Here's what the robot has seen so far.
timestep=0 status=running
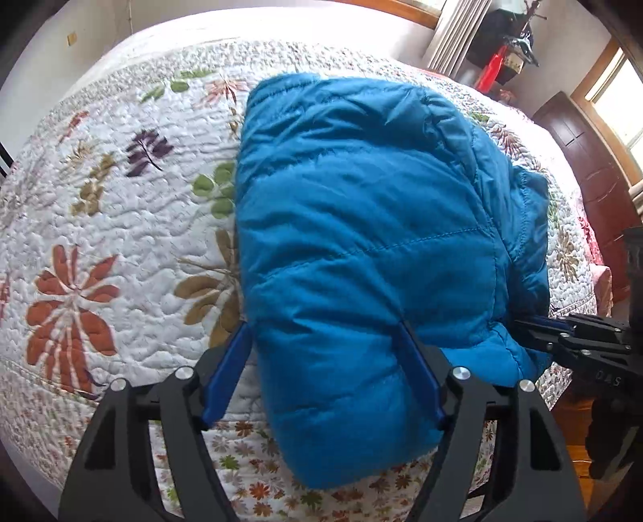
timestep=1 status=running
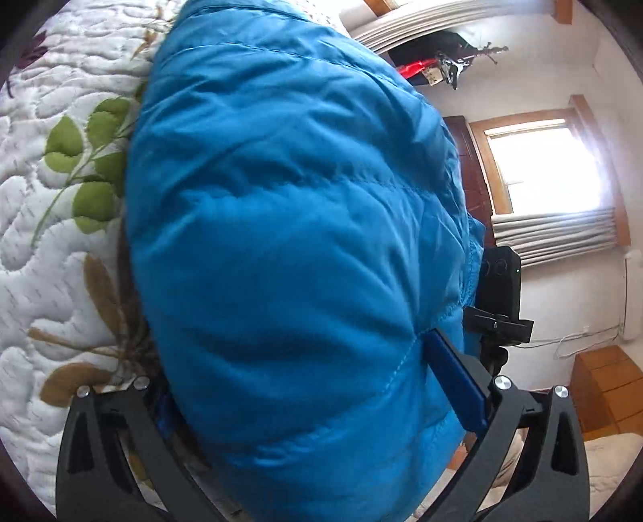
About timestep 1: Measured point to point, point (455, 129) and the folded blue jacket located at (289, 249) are 2.639 meters apart.
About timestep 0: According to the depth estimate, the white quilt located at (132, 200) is 0.178 meters from the camera.
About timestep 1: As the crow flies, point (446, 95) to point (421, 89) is 0.255 meters.
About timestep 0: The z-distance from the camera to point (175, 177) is 0.194 meters.
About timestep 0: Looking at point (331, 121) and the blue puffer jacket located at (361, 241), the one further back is point (331, 121).
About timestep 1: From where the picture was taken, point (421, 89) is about 1.864 meters away.
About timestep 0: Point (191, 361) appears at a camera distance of 0.142 meters.
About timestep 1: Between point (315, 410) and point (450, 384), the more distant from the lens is point (450, 384).
